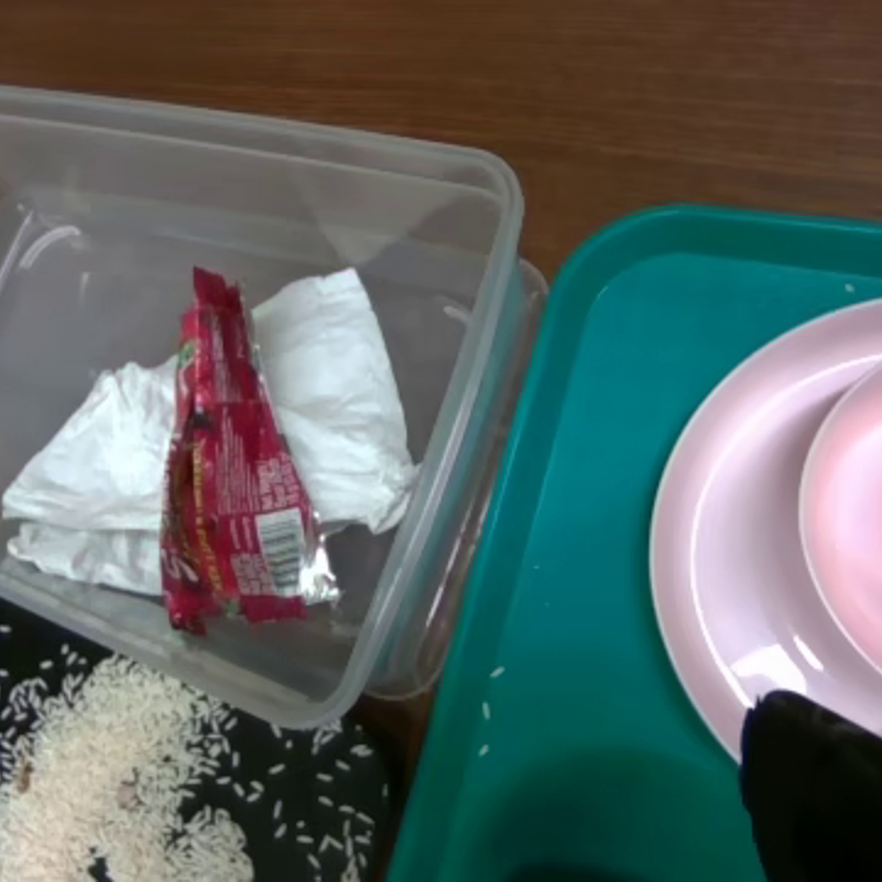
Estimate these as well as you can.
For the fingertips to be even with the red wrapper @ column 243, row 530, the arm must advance 18.1 cm.
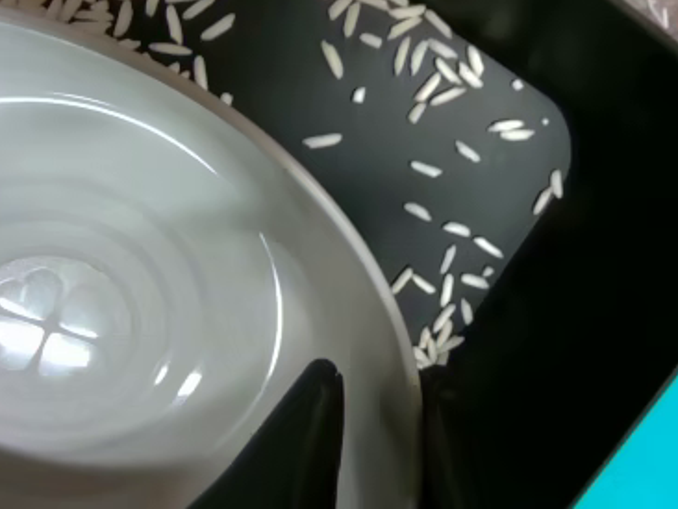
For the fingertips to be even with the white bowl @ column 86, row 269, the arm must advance 2.1 cm.
